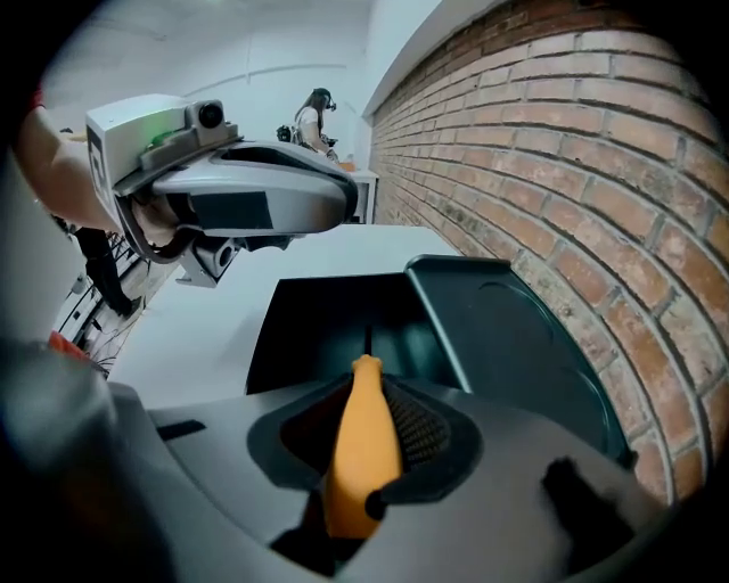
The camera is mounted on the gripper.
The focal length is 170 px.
> Compare the depth of pixel (213, 292) and pixel (294, 159). Which is farther?
pixel (213, 292)
> Need the closer of pixel (419, 285) and pixel (398, 211) to the camera.
pixel (419, 285)
> Can you tell how far pixel (388, 134) is from the camera?
~1071mm
> Judging from the image, how far is pixel (245, 300) from pixel (388, 134)?
~1540mm
> which is deeper pixel (377, 269) or pixel (245, 300)
pixel (377, 269)
> Not the pixel distance, the real one: how far is pixel (398, 211) from pixel (377, 269)?
~882mm
> what's the real distance pixel (213, 292) to pixel (294, 159)
~292mm
